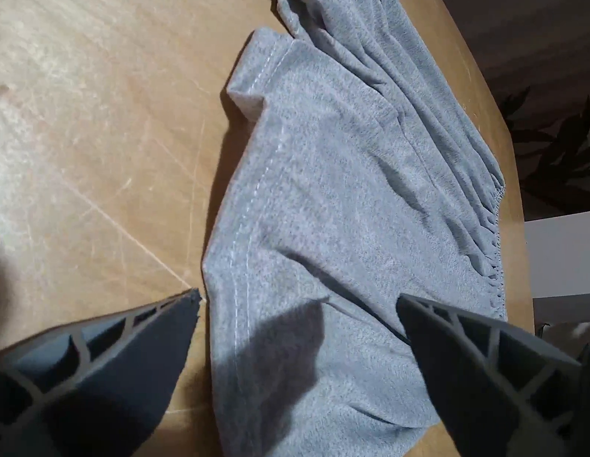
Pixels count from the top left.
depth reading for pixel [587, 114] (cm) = 105.8
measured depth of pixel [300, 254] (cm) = 14.6
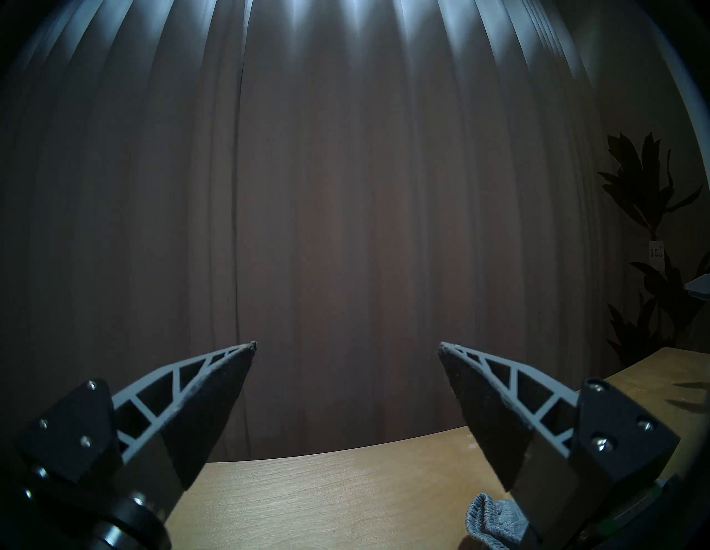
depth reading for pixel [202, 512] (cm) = 21.0
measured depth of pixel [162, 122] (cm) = 76.4
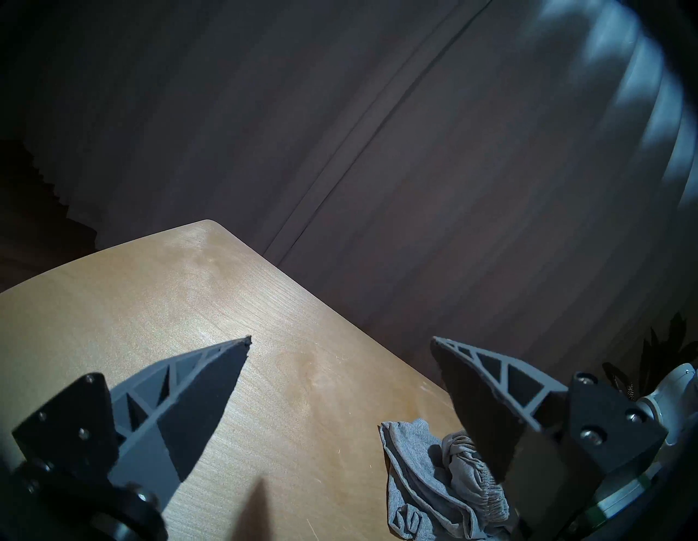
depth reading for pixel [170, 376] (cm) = 6.9
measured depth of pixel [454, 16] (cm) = 73.5
